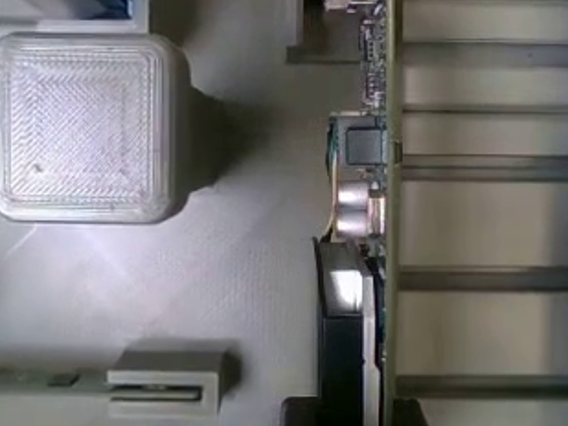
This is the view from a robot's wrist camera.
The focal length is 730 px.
Question: Between the surface at (x=21, y=190) and the surface at (x=223, y=393), which is further from where the shot was taken?
Answer: The surface at (x=223, y=393).

Question: The surface at (x=381, y=360) or the surface at (x=54, y=17): which one is nearer the camera?
Answer: The surface at (x=381, y=360).

Question: I'd like to know the distance between the surface at (x=467, y=10) and the surface at (x=223, y=393). Use cm. Round it. Don't use digits.
Answer: Sixteen centimetres.

Question: Depth order question: does the surface at (x=74, y=190) come after the surface at (x=418, y=33) going away from the camera?
Answer: No.

